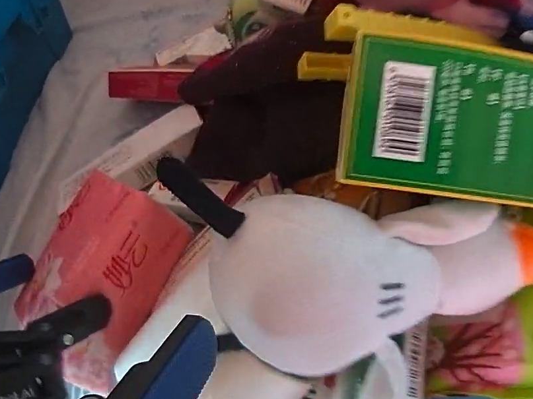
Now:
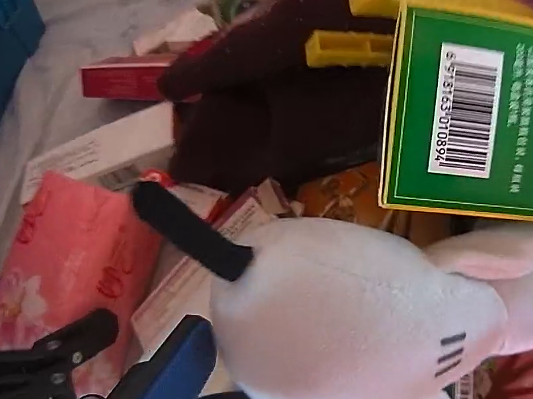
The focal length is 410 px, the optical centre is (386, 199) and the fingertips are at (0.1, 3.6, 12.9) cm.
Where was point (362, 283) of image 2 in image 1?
[321, 241]
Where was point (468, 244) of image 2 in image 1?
[408, 215]
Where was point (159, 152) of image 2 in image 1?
[177, 142]
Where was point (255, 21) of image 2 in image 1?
[258, 42]
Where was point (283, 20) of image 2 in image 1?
[280, 42]
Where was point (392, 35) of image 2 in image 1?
[351, 55]
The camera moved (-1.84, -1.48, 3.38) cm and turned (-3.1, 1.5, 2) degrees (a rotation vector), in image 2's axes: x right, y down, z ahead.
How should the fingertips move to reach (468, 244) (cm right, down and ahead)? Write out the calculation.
Match in image 1: (408, 215)
Lens distortion: small
Without the rotation = (408, 215) rotated by (3.1, -1.5, -2) degrees = (397, 192)
Shift in x = 397 - 468 = -71 px
Pixels from centre = 397 - 386 = 11 px
Depth = (focal length * move right - pixels from centre * move ahead) / shift = (410 * (-1.84) - 11 * 3.38) / (-71) = (-754.4 - 37.18) / (-71) = -791.58 / (-71) = 11.1 cm
Right of the camera = (x - centre x) * depth / focal length = (468 - 386) * 11.1 / 410 = 2.2 cm
Down from the camera = (y - centre y) * depth / focal length = (244 - 199) * 11.1 / 410 = 1.2 cm
Offset = (right, down, depth) - fingertips = (2.2, 1.2, 11.1) - (0.1, 3.6, 12.9) = (2.1, -2.4, -1.8) cm
Between the fingers? no
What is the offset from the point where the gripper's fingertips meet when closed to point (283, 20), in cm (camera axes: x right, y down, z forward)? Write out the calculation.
Match in image 1: (280, 42)
Lens distortion: too large to triangulate
Depth by eye ≈ 14.5 cm
Right of the camera ≈ -4.0 cm
Down from the camera ≈ -7.0 cm
Offset = (right, down, depth) - fingertips = (-4.0, -7.0, 14.5) - (0.1, 3.6, 12.9) = (-4.1, -10.6, 1.6) cm
Between the fingers? no
